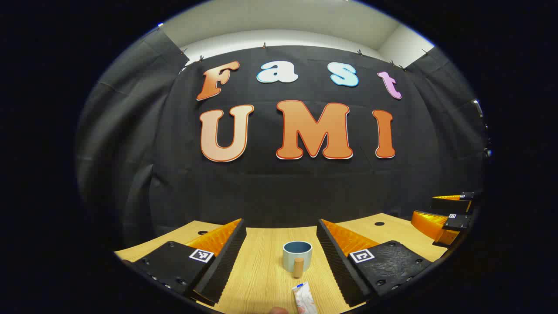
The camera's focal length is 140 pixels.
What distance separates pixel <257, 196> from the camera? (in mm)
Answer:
~669 mm
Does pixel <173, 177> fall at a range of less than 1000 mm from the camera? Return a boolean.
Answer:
true
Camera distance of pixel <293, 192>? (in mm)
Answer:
~670 mm
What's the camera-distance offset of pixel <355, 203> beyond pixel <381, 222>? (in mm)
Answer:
~158 mm
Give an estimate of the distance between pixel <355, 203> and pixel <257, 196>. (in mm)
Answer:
~539 mm
